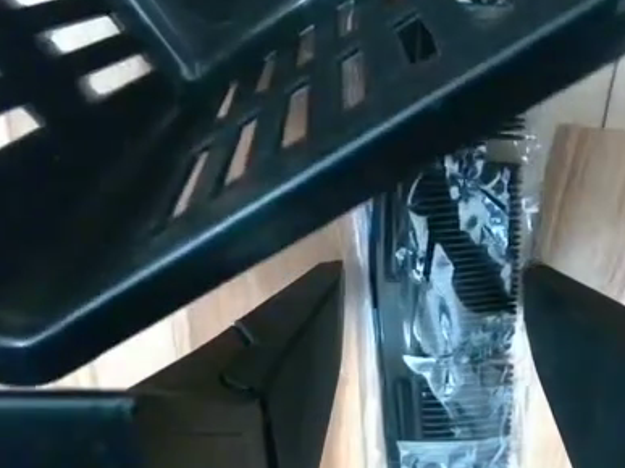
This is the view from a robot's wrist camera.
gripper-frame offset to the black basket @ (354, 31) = left 14 millimetres, up 53 millimetres, back 23 millimetres
